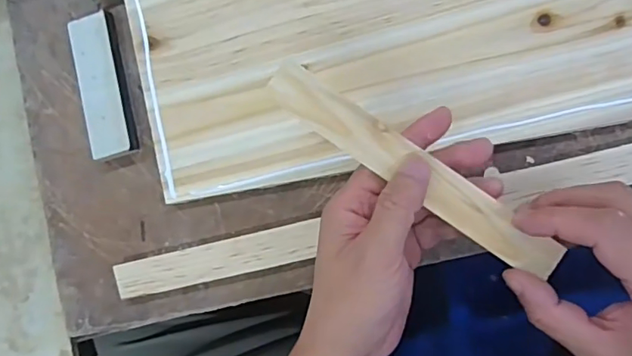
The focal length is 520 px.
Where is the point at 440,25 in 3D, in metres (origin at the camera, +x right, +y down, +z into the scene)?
(0.091, -0.111, 0.382)

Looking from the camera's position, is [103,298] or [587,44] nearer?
[587,44]

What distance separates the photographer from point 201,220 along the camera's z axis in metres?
0.41

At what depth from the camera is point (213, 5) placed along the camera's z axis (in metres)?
0.40

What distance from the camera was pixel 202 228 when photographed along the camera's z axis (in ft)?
1.33

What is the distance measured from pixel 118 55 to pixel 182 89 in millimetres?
60

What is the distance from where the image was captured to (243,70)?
1.316 feet

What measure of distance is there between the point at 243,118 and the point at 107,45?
119mm

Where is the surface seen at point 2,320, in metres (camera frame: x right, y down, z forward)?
(-0.258, 0.117, 0.431)

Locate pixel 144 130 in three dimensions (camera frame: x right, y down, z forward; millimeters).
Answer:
(-134, -37, 408)

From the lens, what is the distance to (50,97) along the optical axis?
42.7 cm

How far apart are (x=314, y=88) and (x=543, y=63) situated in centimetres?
17.7

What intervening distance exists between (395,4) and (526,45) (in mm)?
98

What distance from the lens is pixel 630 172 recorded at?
35.5 cm

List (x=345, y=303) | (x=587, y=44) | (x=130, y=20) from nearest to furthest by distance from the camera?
(x=345, y=303) < (x=587, y=44) < (x=130, y=20)

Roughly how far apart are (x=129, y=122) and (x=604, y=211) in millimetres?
329

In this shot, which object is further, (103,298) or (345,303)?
(103,298)

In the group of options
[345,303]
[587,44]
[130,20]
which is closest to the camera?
[345,303]

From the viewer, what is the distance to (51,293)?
0.42 m

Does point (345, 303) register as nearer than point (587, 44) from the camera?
Yes

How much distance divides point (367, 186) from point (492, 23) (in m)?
0.16

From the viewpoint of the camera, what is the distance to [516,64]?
373mm

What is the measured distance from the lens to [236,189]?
0.40 meters
